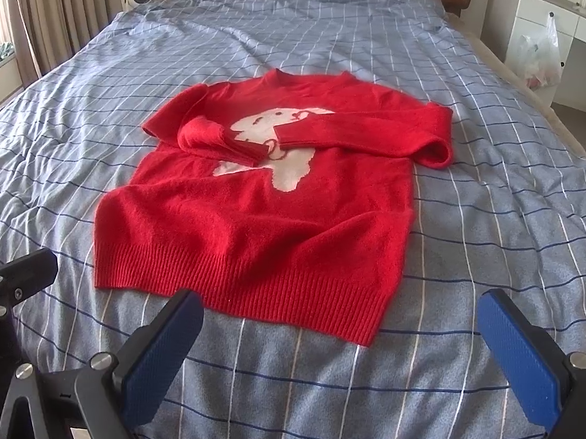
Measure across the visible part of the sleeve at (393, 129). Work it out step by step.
Actual size ≈ 20.1 cm
Edges: (304, 118), (450, 137)
Size in the image = √((450 − 304)² + (137 − 118)²) = 147 px
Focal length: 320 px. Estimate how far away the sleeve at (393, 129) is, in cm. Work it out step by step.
Depth = focal length × actual size ÷ size in the image = 320 × 20.1 ÷ 147 = 43.8 cm
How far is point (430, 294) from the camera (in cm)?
25.9
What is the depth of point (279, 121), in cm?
44.8
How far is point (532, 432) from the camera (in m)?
0.177
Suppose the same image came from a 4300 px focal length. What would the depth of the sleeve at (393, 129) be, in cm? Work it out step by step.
Depth = focal length × actual size ÷ size in the image = 4300 × 20.1 ÷ 147 = 588.0 cm
